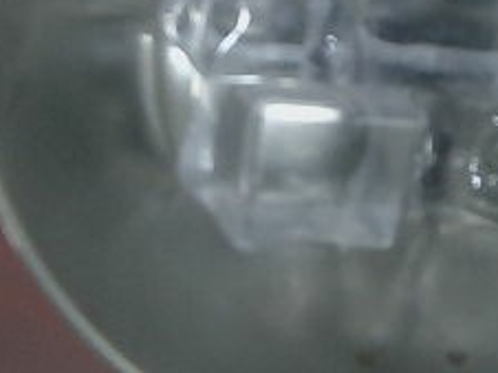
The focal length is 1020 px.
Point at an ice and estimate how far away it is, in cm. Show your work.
Position in the image: (291, 162)
Endpoints: (179, 159), (414, 175)
Apparent span = sqrt((414 - 179)**2 + (175 - 159)**2) = 236 px
Physical span ~ 3.0 cm
Depth = focal length * physical span / apparent span = 1020 * 3.0 / 236 = 13.0 cm
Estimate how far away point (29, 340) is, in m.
0.132
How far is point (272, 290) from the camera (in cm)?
12.3
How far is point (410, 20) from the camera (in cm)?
12.8
